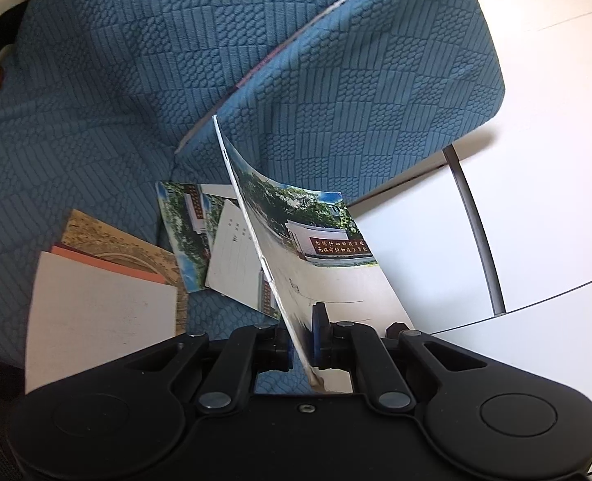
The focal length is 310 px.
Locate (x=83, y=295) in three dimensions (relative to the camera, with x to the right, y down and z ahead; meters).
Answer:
(-0.224, 0.059, 0.263)

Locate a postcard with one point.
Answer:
(328, 266)

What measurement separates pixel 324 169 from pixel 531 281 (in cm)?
46.6

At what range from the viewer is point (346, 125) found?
1.557 feet

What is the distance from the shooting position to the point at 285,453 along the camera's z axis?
45 millimetres

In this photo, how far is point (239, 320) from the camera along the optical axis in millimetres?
466

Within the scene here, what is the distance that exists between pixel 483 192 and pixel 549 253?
7.92 inches

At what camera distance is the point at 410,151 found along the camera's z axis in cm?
54.7

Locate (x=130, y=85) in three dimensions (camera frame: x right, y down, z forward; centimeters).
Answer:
(-25.3, -23.2, 37.2)

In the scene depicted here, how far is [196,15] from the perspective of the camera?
0.298 meters

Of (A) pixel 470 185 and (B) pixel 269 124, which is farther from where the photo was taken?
(A) pixel 470 185

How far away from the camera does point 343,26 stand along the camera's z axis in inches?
12.16

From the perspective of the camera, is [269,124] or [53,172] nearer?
[53,172]

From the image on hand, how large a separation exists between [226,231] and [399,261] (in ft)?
1.281

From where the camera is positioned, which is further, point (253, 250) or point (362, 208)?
point (362, 208)

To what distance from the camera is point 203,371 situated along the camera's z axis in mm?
82

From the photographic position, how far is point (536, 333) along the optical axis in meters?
0.423

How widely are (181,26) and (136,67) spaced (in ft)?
0.320
